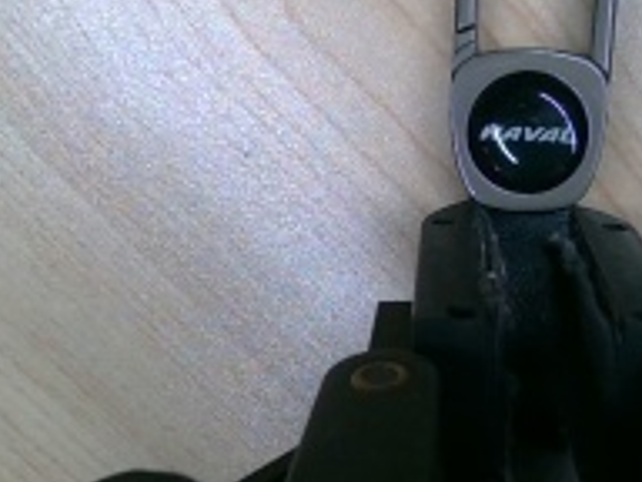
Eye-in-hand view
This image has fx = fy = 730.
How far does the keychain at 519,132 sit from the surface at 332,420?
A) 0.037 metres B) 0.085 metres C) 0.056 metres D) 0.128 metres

A

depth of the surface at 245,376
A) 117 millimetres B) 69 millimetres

A

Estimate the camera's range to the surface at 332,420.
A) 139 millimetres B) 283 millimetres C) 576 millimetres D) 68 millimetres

D

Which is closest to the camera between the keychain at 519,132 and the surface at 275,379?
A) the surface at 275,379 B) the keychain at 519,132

B

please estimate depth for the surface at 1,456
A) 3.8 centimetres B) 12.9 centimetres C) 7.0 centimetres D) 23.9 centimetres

B

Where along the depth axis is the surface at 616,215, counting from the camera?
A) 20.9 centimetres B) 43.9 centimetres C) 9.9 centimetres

C

